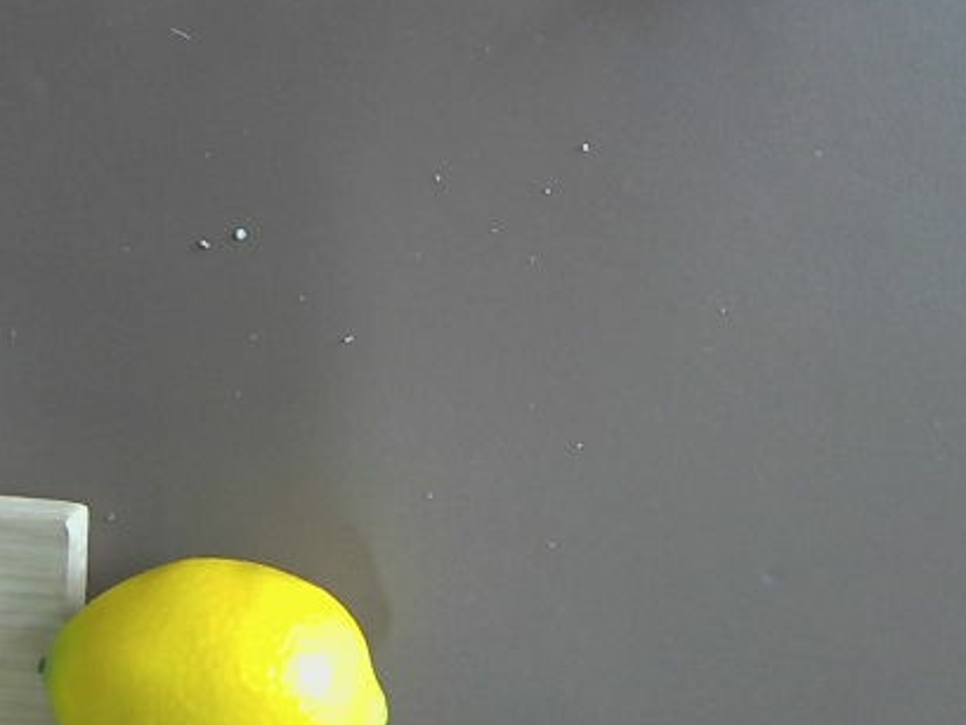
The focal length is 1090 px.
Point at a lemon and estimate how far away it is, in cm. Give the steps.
Location: (216, 669)
Opposite edges: (46, 669), (371, 669)
Span in the image = 371 − 46 = 325 px
Physical span ≈ 8.8 cm
Distance from the camera = focal length × physical span ÷ span in the image = 1090 × 8.8 ÷ 325 = 29.5 cm
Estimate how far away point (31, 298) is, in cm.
32.5
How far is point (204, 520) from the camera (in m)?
0.329
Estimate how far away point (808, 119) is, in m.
0.309
